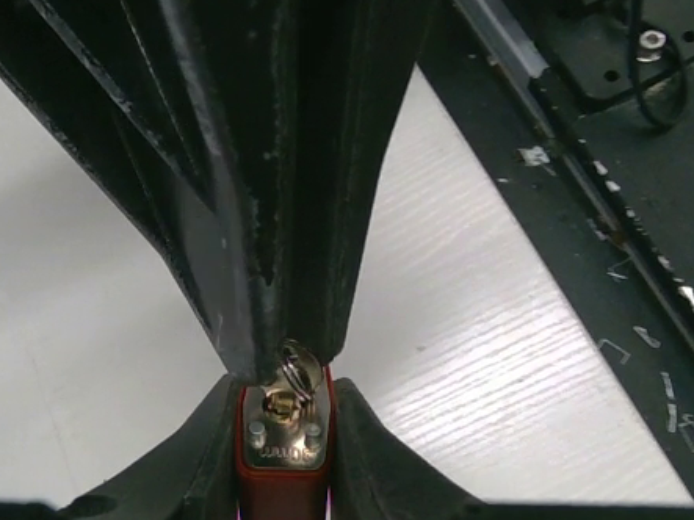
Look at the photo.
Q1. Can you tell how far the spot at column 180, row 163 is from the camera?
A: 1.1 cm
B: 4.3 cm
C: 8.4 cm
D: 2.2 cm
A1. C

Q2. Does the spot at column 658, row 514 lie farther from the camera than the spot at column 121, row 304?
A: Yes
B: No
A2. B

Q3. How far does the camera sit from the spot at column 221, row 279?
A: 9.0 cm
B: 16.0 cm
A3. A

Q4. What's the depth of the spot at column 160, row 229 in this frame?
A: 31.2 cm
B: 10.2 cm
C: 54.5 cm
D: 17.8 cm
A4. B

